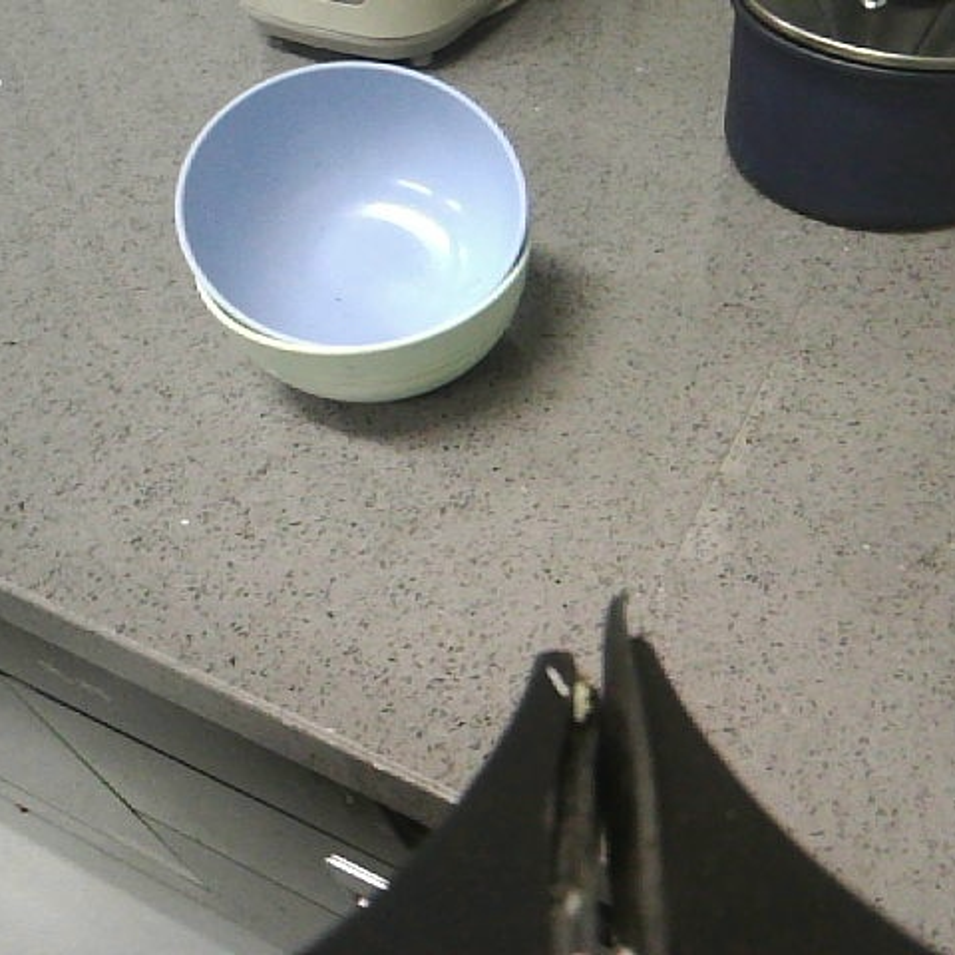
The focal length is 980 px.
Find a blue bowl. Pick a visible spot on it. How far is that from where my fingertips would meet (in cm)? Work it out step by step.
Where the fingertips would meet: pixel (603, 723), depth ≈ 11.7 cm
Blue bowl: pixel (353, 197), depth ≈ 42.9 cm
Ahead = object depth - fingertip depth = 42.9 - 11.7 = 31.2 cm
Right of the fingertips ≈ -10.1 cm
Down from the fingertips ≈ -14.4 cm
Total distance = √(ahead² + right² + down²) = √(31.2² + (-10.1)² + (-14.4)²) = 35.8 cm
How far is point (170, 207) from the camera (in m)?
0.507
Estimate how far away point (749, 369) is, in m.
0.417
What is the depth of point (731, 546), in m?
0.357
